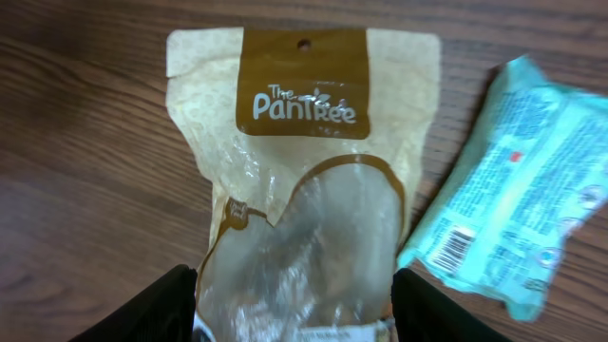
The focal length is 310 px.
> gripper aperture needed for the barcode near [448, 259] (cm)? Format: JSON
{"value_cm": 1.3}
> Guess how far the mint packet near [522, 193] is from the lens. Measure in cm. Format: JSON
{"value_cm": 15.8}
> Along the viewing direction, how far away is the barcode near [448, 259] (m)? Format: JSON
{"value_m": 0.170}
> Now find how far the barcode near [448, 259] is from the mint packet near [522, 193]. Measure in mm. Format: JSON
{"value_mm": 51}
